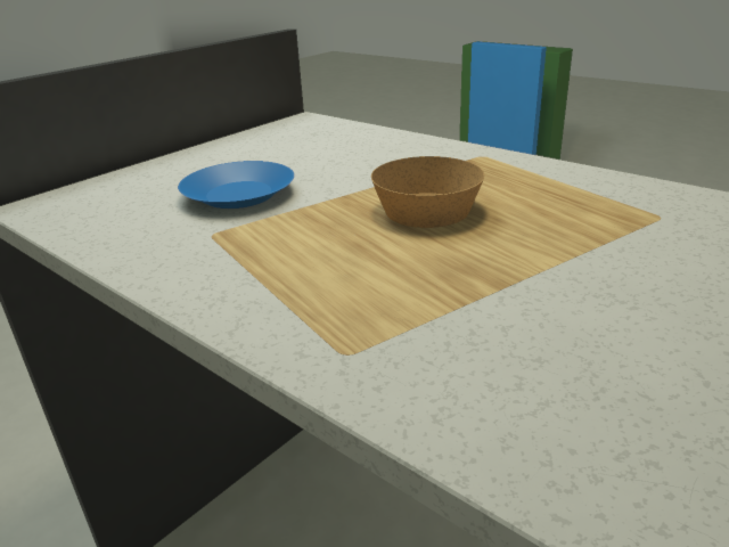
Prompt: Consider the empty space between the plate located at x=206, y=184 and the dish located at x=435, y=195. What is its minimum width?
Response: ~11.9 centimetres

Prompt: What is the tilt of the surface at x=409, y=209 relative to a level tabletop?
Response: ~70°

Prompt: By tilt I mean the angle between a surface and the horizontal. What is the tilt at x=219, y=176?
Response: ~31°

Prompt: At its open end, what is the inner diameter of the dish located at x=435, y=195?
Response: ~13.6 centimetres

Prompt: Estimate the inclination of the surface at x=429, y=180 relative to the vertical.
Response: ~21°

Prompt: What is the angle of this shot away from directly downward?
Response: ~61°

